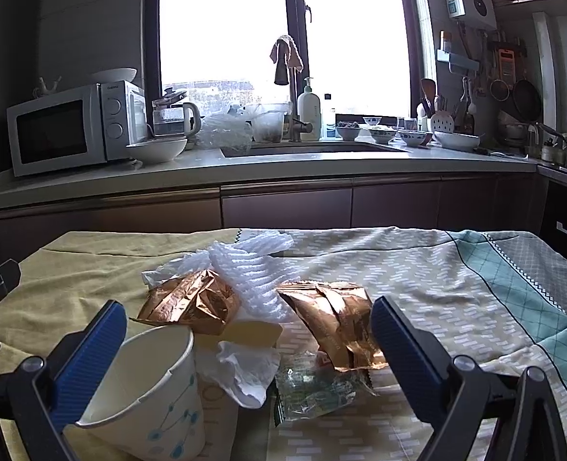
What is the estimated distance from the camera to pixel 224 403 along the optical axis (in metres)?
0.20

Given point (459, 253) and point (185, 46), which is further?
point (185, 46)

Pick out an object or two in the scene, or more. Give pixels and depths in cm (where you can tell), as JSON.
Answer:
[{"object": "microwave", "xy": [74, 128], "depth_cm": 69.7}, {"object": "tilted white paper cup", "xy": [152, 389]}, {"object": "clear wrapper", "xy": [313, 389]}, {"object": "cloth-covered table", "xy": [464, 311], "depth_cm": 28.6}, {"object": "crumpled tissue", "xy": [244, 370], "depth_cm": 18.7}, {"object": "kitchen counter", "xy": [244, 170], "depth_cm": 69.0}]

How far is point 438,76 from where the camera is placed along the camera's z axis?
127.4 cm

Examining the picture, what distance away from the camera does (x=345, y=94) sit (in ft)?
4.59

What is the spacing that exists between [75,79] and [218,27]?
27.04 inches

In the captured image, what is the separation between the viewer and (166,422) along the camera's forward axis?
4.92 inches

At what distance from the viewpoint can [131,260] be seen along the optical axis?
0.40 m

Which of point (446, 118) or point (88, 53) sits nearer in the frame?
point (88, 53)

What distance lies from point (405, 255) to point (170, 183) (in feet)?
1.72

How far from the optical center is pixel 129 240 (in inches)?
18.54

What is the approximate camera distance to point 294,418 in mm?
176

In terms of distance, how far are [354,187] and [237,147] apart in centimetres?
52.1

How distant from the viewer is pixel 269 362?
0.20 meters

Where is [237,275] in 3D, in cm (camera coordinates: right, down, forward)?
(-3.4, 3.4, 21.8)

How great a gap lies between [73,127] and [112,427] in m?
0.90

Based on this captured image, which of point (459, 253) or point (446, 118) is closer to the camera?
point (459, 253)

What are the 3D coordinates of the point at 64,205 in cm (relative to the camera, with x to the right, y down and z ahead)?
(-54.0, -6.0, 59.5)
